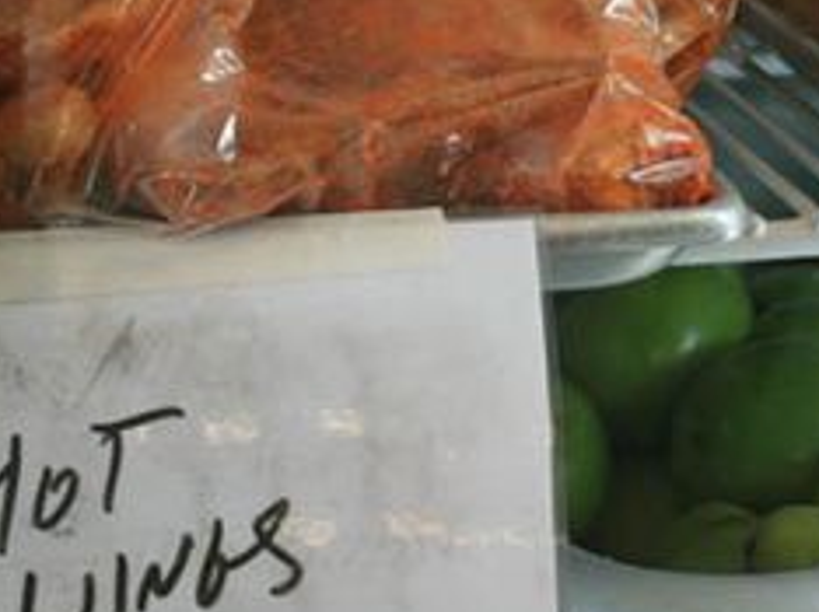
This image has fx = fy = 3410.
- Please verify whether the lens is less than 40 inches from the clear plastic bag @ (435, 82). Answer yes or no.
- yes
- What depth would a depth sensor at the camera report for the surface at (365, 491)?
- 31.2 inches
- Compute the depth of the surface at (351, 106) in camera coordinates.
- 31.9 inches
- Please tell me the depth of the white paper sign @ (208, 459) as seen from the camera.
- 30.9 inches
- Is the separation between the surface at (530, 533) and the camera under 60 inches? Answer yes or no.
- yes
- Estimate the real-world distance between the white paper sign @ (208, 459) and the clear plastic bag @ (435, 82).
- 4.2 inches
- Measure the straight-line distance from the surface at (260, 285) to the surface at (530, 533).
- 3.4 inches
- Does the surface at (260, 285) lie beyond 50 inches of the camera? Answer yes or no.
- no
